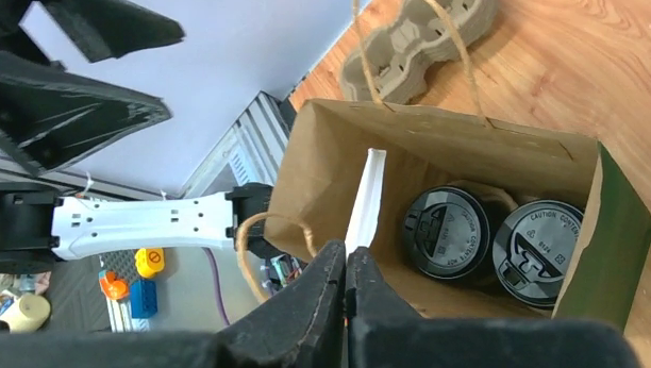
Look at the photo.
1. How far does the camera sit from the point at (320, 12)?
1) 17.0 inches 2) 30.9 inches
2
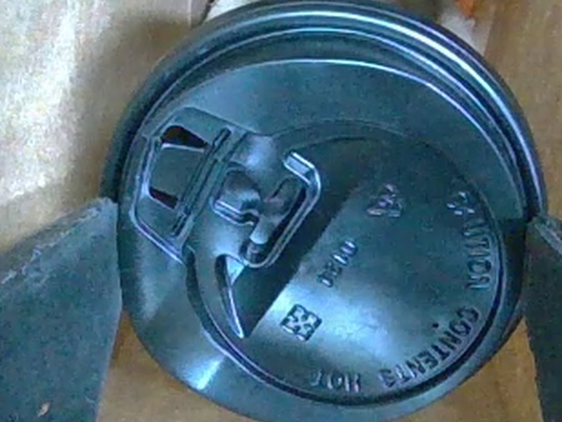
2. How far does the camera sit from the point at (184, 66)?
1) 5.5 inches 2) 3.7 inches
1
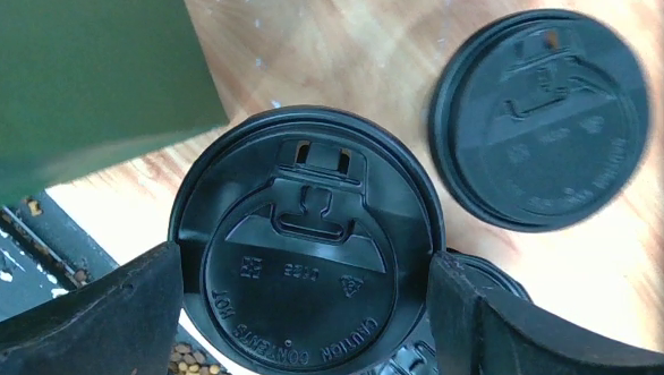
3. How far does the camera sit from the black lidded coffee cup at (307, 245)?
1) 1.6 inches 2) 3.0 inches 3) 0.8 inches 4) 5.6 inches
4
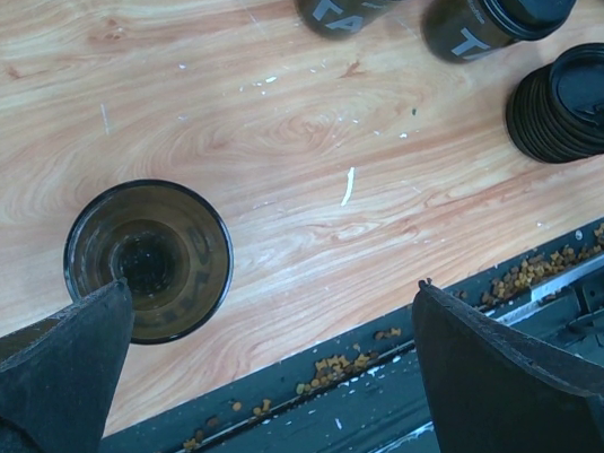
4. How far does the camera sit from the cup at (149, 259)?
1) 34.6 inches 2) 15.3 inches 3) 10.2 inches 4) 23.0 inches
3
